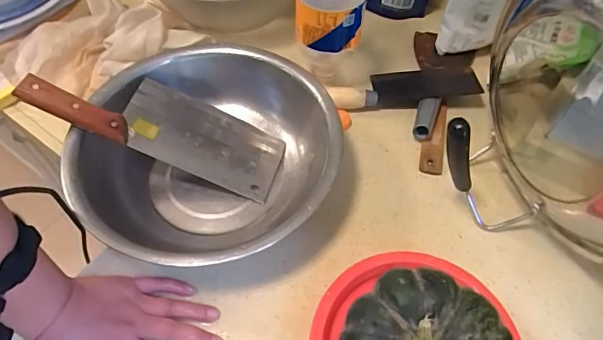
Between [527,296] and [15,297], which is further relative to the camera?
[527,296]

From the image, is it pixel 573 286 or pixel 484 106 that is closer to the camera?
pixel 573 286

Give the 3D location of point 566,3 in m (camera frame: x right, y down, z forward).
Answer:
(0.238, -0.150, 0.380)

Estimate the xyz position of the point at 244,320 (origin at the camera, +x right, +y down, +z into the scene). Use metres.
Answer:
(-0.058, 0.153, 0.429)

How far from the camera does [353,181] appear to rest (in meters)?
0.52

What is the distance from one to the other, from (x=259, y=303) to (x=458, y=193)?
26.8 centimetres

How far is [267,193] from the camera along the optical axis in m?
0.51

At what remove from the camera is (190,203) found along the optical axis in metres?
0.50

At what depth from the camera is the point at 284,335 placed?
42.0 cm

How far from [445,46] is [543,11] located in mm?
256

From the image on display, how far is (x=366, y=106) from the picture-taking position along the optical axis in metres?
0.58

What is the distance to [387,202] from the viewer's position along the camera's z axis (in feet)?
1.66

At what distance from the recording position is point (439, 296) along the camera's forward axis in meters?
0.31

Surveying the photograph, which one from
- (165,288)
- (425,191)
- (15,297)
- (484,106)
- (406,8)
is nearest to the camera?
(15,297)

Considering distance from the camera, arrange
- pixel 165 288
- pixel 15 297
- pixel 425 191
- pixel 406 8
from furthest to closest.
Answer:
pixel 406 8, pixel 425 191, pixel 165 288, pixel 15 297

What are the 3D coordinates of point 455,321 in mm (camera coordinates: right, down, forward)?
(108, 106, 297)

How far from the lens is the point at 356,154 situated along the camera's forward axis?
546mm

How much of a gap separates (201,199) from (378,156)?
228mm

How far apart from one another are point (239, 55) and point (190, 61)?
0.06 metres

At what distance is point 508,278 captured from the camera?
46.0 centimetres

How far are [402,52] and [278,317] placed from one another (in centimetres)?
43.4

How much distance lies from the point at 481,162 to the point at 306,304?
0.952 ft
